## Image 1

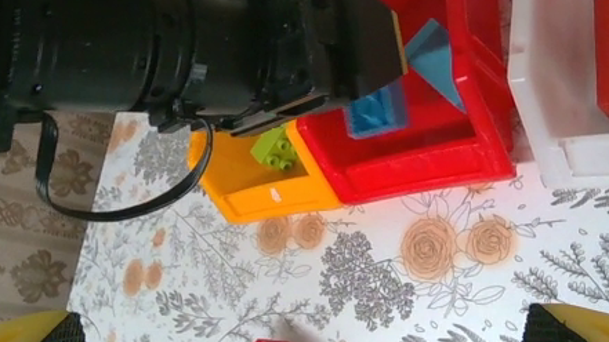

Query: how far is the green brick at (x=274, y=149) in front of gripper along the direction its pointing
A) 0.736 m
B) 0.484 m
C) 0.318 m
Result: C
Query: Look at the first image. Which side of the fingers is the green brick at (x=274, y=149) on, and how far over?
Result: Left: 0.018 m.
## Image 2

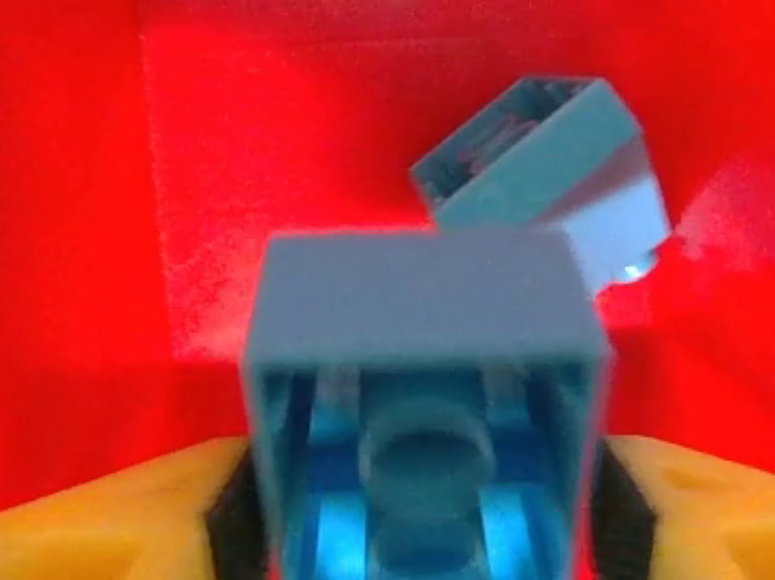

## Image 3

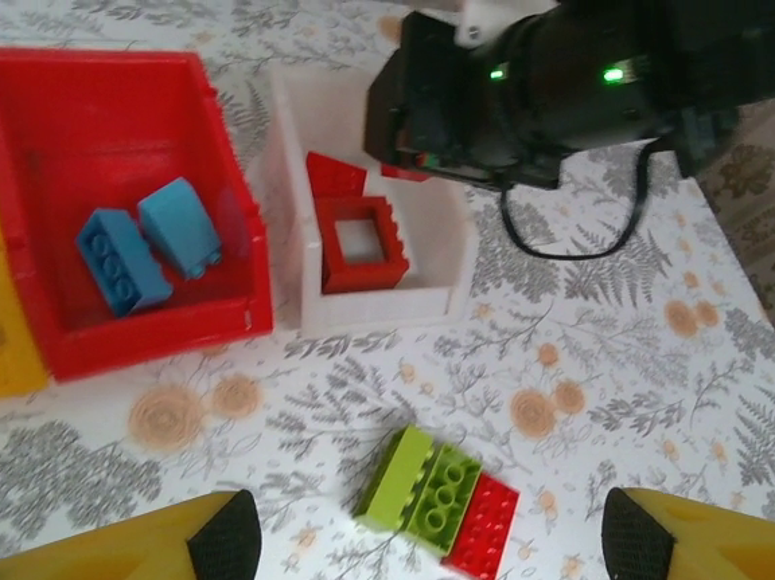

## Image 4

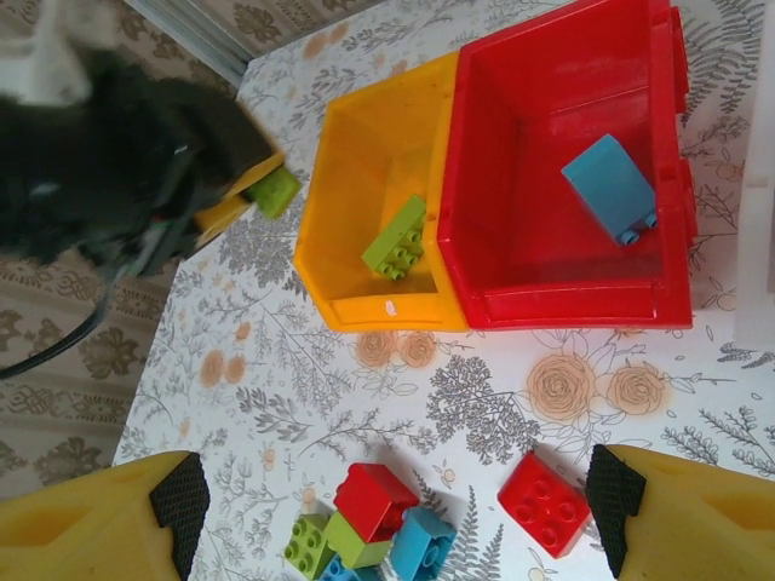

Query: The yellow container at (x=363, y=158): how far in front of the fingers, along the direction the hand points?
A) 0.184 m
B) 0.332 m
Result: B
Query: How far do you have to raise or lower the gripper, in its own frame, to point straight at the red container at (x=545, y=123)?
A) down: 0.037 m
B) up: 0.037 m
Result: B
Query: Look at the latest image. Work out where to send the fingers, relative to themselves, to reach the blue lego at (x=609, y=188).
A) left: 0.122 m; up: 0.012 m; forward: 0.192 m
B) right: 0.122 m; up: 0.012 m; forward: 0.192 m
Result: B
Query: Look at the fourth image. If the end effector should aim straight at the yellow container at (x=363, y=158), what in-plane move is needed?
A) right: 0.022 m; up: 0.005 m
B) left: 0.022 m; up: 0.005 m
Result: B
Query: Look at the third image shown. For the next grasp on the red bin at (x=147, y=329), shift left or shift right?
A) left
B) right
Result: A
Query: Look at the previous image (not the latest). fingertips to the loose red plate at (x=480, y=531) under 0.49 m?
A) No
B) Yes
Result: B
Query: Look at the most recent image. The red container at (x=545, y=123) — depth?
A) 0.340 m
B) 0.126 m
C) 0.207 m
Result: A
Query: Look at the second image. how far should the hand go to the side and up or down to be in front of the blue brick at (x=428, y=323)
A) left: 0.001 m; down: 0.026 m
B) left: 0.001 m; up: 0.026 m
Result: B
